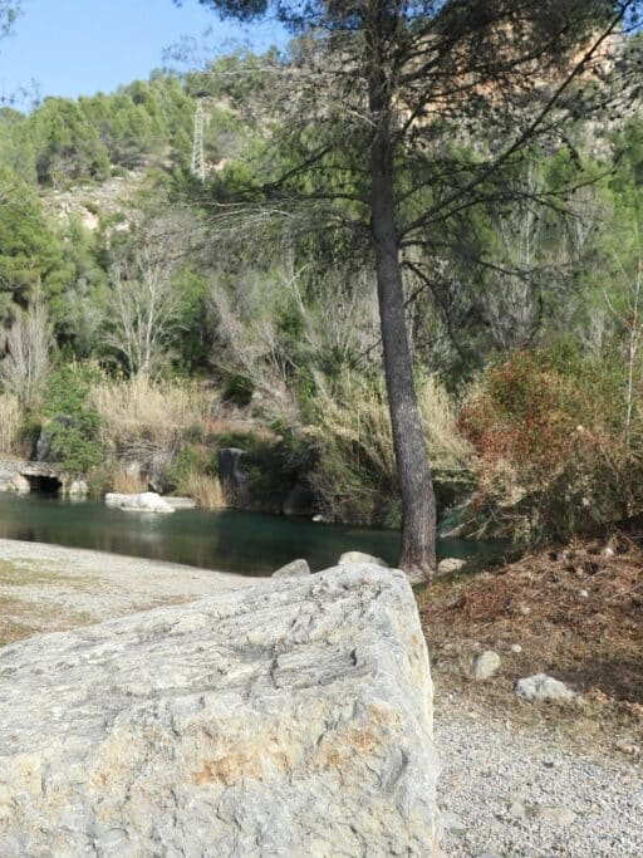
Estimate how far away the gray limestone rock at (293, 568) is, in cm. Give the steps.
Edges: (272, 574), (309, 567)
Physical size ≈ 30.9 cm
Size in the image = sqrt((309 - 272)^2 + (574 - 567)^2) = 38 px
Focal length ≈ 1000 px
Distance from the camera = focal length * physical size / size in the image = 1000 * 30.9 / 38 = 813.2 cm
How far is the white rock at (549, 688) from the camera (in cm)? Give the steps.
Edges: (515, 688), (576, 694)
Physical size ≈ 35.9 cm
Size in the image = sqrt((576 - 515)^2 + (694 - 688)^2) = 61 px
Distance from the camera = focal length * physical size / size in the image = 1000 * 35.9 / 61 = 588.5 cm
